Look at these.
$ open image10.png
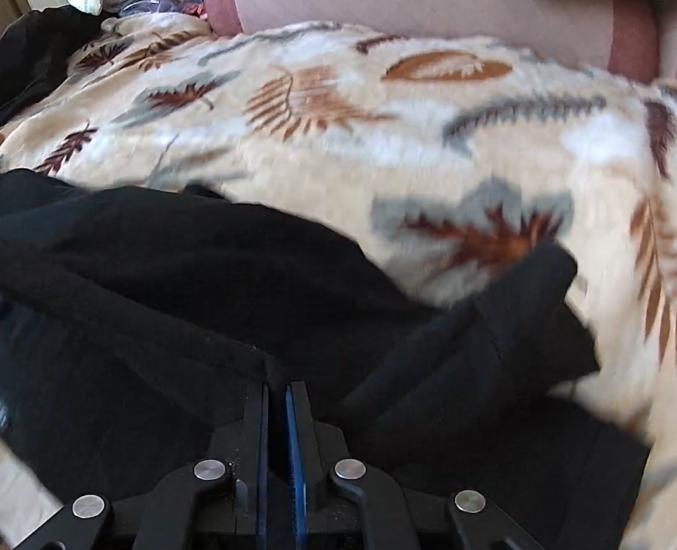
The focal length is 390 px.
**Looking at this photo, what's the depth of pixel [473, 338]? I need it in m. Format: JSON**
{"estimate_m": 0.149}

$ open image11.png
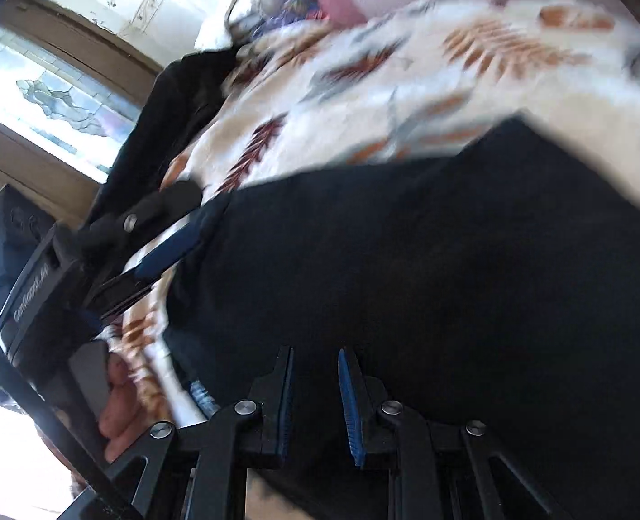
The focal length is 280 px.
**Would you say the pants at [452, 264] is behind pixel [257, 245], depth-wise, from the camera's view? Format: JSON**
{"estimate": false}

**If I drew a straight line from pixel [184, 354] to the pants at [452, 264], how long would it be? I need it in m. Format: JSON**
{"estimate_m": 0.189}

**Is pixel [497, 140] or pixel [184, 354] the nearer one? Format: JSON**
{"estimate": "pixel [497, 140]"}

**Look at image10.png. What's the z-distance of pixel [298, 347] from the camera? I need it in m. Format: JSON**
{"estimate_m": 0.172}

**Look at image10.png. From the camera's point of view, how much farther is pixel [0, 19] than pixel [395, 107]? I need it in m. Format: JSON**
{"estimate_m": 0.362}

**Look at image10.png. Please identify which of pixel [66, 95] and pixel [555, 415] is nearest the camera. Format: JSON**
{"estimate": "pixel [555, 415]"}

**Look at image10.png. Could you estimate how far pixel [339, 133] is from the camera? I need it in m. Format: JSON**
{"estimate_m": 0.313}

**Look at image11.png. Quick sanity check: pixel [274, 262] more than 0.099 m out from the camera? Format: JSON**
{"estimate": true}

